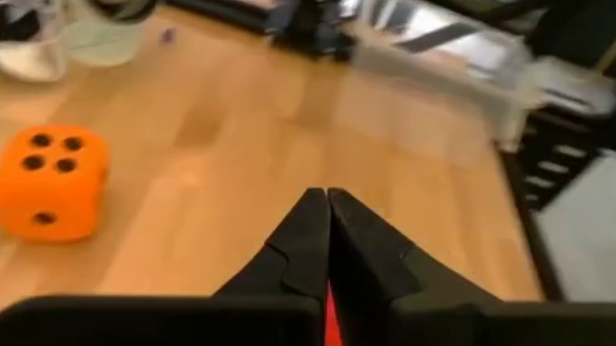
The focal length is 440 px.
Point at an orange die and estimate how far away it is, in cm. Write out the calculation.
Location: (51, 171)
Opposite edges: (39, 241), (58, 125)
Apparent size = √((58 - 39)² + (241 - 125)²) = 118 px
Real size ≈ 10.2 cm
Depth = focal length · real size / apparent size = 440 · 10.2 / 118 = 38.0 cm
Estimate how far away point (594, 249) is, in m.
1.86
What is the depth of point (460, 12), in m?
0.71
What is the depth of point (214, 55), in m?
0.63
